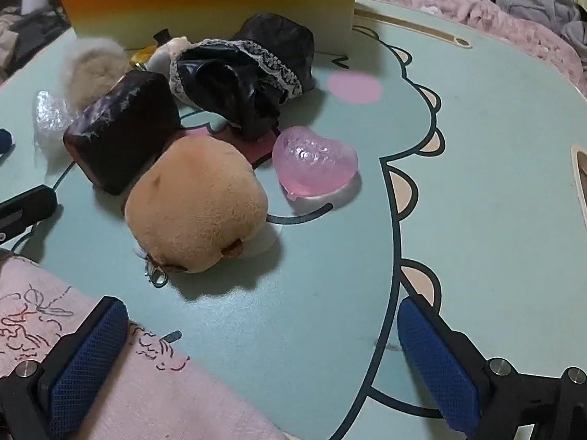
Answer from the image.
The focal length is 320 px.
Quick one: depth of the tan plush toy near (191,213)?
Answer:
Approximately 108 mm.
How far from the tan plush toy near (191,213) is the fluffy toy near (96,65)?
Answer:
Roughly 137 mm.
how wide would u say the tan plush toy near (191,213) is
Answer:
51 mm
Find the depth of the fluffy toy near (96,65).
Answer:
170 mm from the camera.
